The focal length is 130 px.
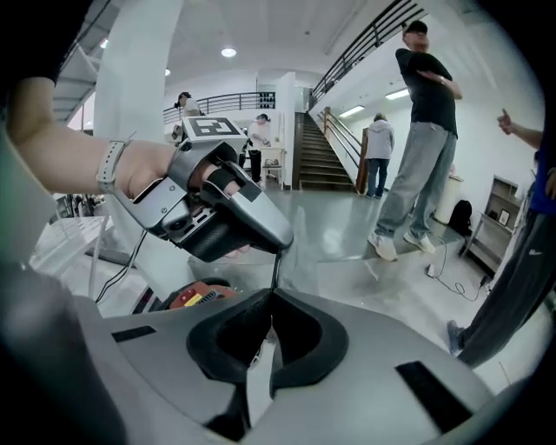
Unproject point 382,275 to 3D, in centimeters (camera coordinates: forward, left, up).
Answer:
(79.2, -80.4, -40.6)

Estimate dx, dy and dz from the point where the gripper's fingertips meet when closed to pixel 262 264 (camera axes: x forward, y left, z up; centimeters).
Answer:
(58.2, 6.5, -17.7)

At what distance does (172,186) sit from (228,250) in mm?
85

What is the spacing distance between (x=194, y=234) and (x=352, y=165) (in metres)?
3.317

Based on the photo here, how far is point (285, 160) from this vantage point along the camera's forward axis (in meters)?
2.112

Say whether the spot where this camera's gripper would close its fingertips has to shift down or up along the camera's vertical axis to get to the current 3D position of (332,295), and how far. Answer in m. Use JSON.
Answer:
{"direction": "down", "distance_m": 0.450}

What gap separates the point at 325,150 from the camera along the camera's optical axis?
303.3 centimetres

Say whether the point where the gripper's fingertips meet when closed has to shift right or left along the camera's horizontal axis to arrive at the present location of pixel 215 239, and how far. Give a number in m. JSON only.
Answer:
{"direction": "left", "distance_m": 0.059}

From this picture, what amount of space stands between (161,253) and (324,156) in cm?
345.7

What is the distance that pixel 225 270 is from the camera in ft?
2.242

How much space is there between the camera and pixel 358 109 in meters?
2.761

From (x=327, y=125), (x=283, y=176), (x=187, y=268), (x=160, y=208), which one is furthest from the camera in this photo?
(x=327, y=125)

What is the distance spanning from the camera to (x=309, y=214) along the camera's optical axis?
1338 millimetres

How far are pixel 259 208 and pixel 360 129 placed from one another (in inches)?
186.95

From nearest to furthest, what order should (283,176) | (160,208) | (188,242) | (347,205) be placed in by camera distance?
(160,208) < (188,242) < (347,205) < (283,176)

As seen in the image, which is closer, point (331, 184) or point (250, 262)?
point (250, 262)

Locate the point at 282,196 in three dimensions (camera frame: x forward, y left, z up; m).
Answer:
(1.901, -0.098, 0.370)

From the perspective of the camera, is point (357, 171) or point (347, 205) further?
point (357, 171)

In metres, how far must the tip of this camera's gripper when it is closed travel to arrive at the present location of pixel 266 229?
0.049

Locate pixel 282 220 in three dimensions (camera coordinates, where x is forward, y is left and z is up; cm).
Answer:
(13.2, -0.7, 0.2)

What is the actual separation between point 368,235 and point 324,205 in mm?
720

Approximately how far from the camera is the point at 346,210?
4.780 feet

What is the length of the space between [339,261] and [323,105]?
4854 mm

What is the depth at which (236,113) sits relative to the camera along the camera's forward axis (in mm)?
3982

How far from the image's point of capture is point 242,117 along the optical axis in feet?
13.264

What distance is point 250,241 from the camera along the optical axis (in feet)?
0.456
